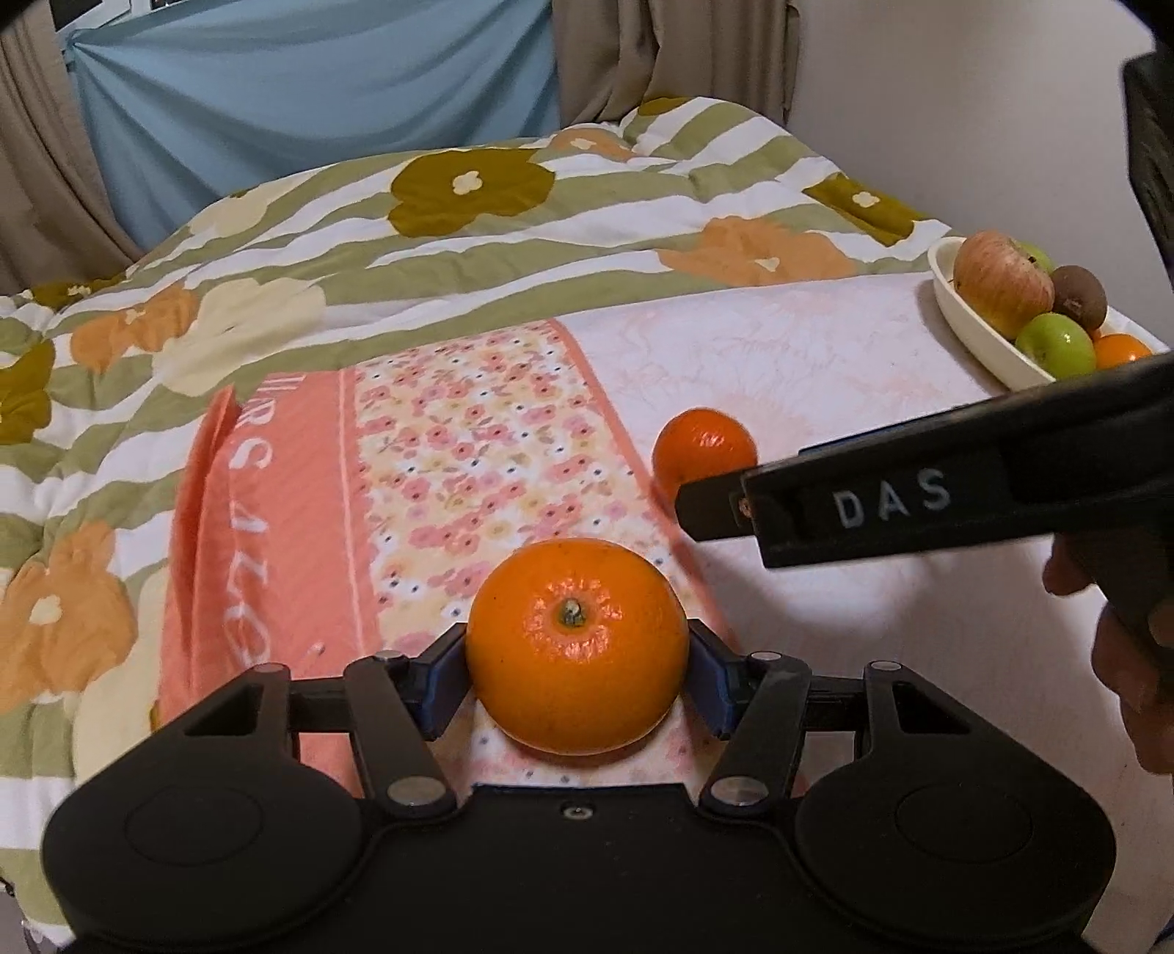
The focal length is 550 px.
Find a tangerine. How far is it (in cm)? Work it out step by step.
Position in the image: (698, 441)
Edges: (654, 476), (743, 425)
Size in the image = sqrt((743 - 654)**2 + (476 - 425)**2) = 103 px
Actual size ~ 3.6 cm
Distance from the camera = focal length * actual size / size in the image = 550 * 3.6 / 103 = 19.2 cm
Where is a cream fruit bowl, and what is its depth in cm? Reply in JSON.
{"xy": [976, 331], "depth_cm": 23.0}
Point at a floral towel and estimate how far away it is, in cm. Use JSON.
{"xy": [456, 456], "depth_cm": 21.7}
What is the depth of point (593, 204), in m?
0.69
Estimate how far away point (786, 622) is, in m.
0.17
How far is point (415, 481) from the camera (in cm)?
20.8
